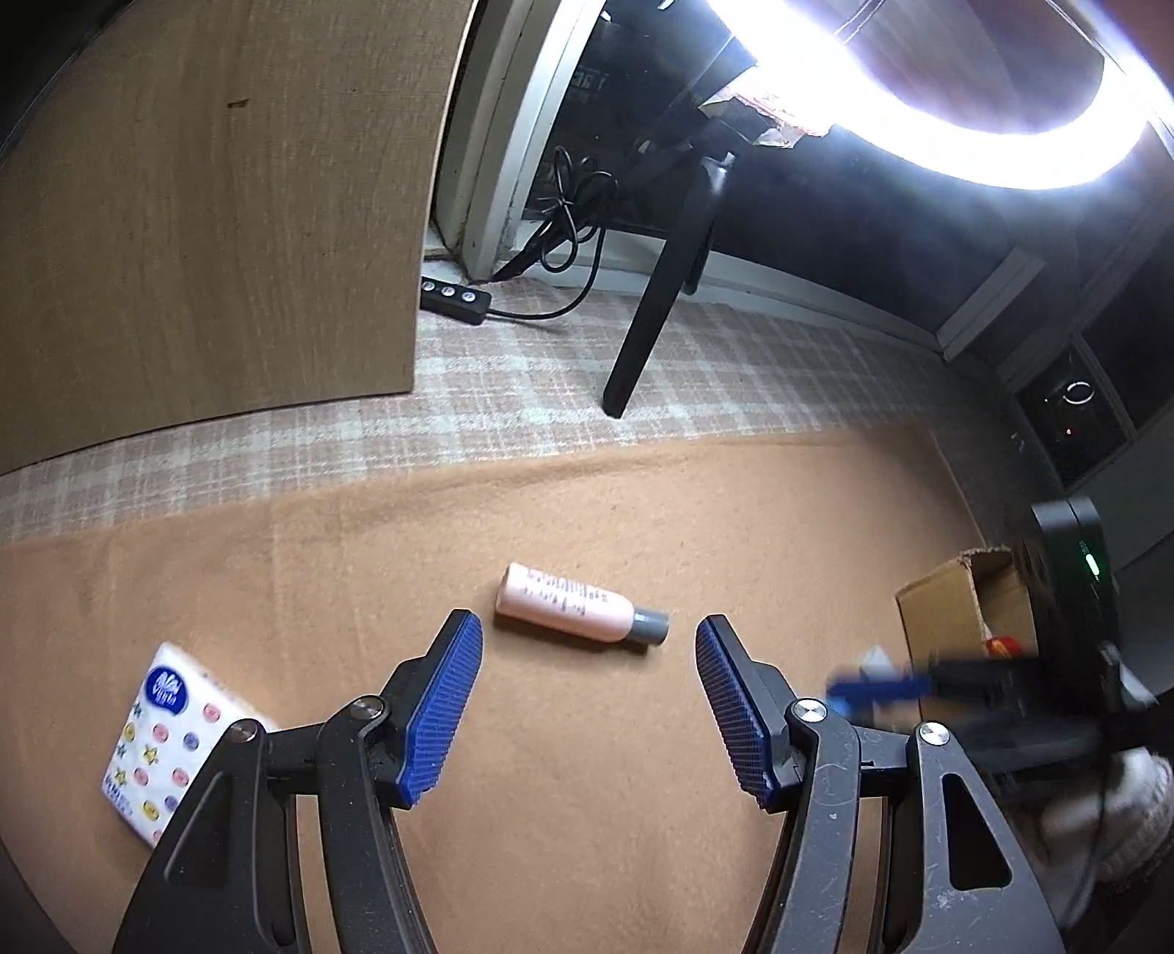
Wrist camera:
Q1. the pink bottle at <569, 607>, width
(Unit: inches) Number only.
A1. 0.9

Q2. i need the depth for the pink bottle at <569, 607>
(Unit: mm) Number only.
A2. 182

